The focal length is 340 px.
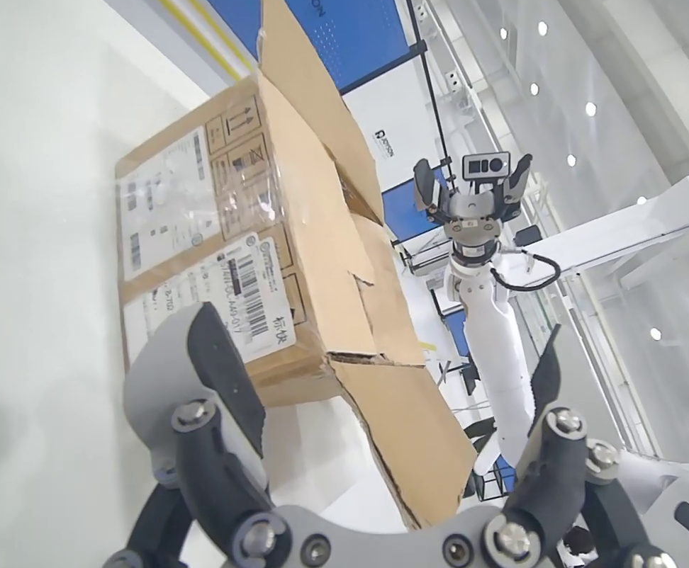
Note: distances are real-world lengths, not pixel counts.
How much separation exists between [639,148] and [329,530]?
6.226 meters

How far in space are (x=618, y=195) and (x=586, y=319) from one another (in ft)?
7.470

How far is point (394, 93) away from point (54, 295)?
2820mm

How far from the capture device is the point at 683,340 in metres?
4.356

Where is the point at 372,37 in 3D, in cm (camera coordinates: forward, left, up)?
(222.5, -17.5, 156.5)

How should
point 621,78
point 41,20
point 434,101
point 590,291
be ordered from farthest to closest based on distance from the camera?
point 590,291 → point 621,78 → point 434,101 → point 41,20

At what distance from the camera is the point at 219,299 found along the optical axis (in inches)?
9.98

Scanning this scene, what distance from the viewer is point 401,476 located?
0.184 meters

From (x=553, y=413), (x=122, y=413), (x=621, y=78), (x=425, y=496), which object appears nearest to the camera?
(x=553, y=413)

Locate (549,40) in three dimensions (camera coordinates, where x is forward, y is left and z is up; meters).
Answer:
(5.437, -3.410, 4.146)

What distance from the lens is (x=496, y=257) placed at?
45.3 centimetres

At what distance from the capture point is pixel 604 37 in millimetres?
4460

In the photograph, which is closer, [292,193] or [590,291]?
[292,193]

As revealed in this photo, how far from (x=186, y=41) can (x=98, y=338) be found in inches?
82.31

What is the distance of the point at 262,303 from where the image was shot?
0.238m

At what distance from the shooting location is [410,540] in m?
0.056

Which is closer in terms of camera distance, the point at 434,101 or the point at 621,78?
the point at 434,101

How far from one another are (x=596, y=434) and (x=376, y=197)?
0.507 metres

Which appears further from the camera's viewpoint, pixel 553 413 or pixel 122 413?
pixel 122 413

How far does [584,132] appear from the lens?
5.193 meters

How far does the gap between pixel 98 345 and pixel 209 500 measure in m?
0.238

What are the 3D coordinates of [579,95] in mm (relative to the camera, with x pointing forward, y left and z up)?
(5097, -3739, 3056)

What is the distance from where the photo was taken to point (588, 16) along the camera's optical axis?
4591mm
